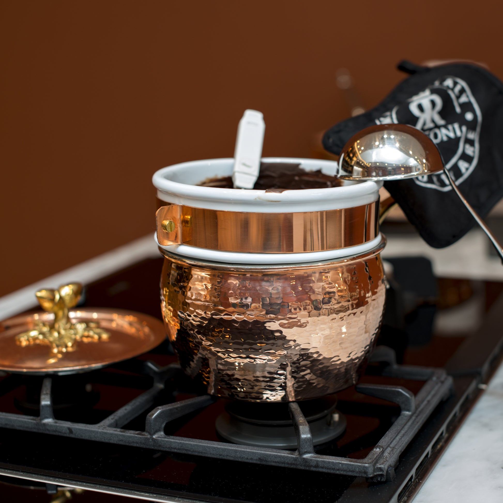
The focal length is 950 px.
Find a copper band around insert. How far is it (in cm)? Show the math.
Position in the image: (267, 229)
Opposite edges: (157, 229), (378, 229)
Span in pixels = 378 - 157 = 221 px
Actual span ~ 18.0 cm
Depth = focal length * actual span / span in pixels = 950 * 18.0 / 221 = 77.4 cm
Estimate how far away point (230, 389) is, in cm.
81.0
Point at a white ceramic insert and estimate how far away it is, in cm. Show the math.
Position in the image: (261, 202)
Opposite edges: (158, 195), (381, 238)
Span in pixels = sqrt((381 - 158)**2 + (238 - 195)**2) = 227 px
Actual span ~ 18.6 cm
Depth = focal length * actual span / span in pixels = 950 * 18.6 / 227 = 77.8 cm
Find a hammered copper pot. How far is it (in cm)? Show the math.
Position in the image: (269, 280)
Opposite edges: (171, 166), (356, 381)
Span in pixels = sqrt((356 - 171)**2 + (381 - 166)**2) = 284 px
Actual span ~ 23.4 cm
Depth = focal length * actual span / span in pixels = 950 * 23.4 / 284 = 78.3 cm
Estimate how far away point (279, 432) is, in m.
0.843
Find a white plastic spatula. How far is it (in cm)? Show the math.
Position in the image: (248, 149)
Opposite edges: (242, 187), (253, 110)
Span in pixels = sqrt((253 - 242)**2 + (187 - 110)**2) = 78 px
Actual span ~ 7.6 cm
Depth = focal length * actual span / span in pixels = 950 * 7.6 / 78 = 92.6 cm
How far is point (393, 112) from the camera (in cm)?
103.6
